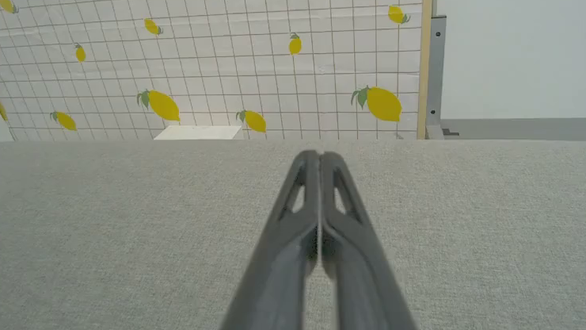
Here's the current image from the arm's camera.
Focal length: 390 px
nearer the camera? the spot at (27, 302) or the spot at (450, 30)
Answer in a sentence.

For the spot at (27, 302) versus the spot at (450, 30), closer to the camera is the spot at (27, 302).

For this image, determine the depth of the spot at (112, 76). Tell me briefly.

The spot at (112, 76) sits 1040 mm from the camera.

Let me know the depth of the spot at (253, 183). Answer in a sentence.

From the viewpoint of this photo, the spot at (253, 183) is 389 mm away.

